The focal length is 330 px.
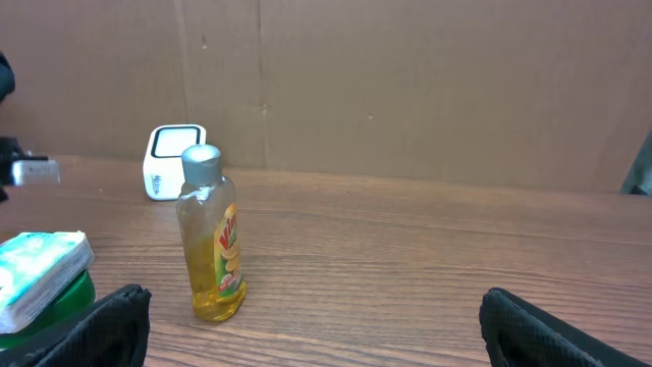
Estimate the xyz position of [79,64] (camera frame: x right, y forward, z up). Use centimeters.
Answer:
(-45.1, 60.7, 21.7)

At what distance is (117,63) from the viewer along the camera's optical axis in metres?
0.598

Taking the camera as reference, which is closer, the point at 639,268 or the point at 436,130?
the point at 639,268

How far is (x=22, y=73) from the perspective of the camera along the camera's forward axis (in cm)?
62.7

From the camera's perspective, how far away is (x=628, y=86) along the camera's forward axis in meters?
0.518

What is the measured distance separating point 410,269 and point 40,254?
34.6 centimetres

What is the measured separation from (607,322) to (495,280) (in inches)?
4.07

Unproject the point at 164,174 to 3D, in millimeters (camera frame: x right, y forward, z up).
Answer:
(-241, 501, 11)

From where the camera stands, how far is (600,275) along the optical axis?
0.393 m

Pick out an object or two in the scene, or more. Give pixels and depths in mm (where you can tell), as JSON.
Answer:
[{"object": "white barcode scanner", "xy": [173, 162]}, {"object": "yellow bottle", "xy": [212, 240], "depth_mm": 283}]

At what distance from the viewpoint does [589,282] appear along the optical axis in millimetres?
380

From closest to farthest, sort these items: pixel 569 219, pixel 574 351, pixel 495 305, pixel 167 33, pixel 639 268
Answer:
1. pixel 574 351
2. pixel 495 305
3. pixel 639 268
4. pixel 569 219
5. pixel 167 33

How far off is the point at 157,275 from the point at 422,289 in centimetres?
29.5

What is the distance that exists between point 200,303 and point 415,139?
443mm

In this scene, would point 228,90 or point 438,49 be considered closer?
point 438,49

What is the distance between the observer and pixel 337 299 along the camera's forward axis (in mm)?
345

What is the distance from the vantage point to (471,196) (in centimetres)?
57.1

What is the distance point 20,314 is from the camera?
0.653 ft
